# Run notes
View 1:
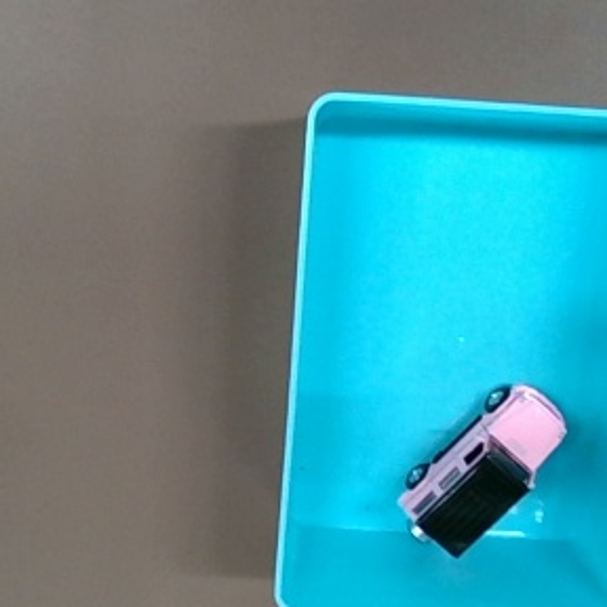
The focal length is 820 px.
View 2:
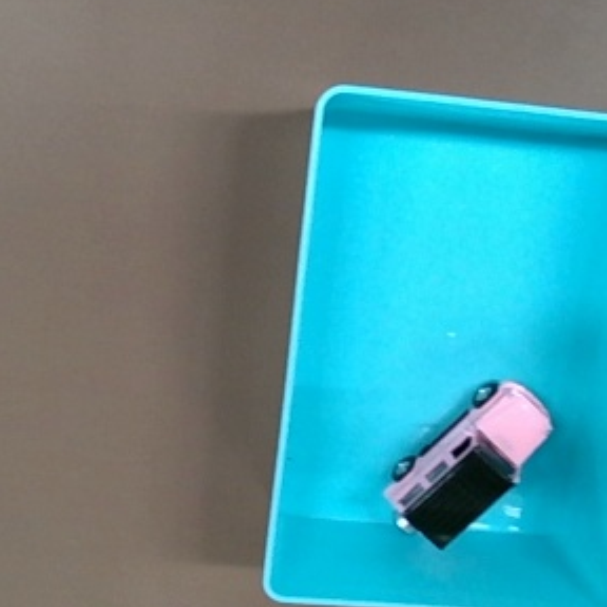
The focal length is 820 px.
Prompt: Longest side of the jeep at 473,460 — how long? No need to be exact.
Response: 5 in

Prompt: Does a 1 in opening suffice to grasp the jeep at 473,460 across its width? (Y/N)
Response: N

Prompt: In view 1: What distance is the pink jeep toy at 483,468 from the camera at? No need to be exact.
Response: 21 in

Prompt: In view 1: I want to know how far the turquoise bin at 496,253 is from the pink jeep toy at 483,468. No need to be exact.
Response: 6 in

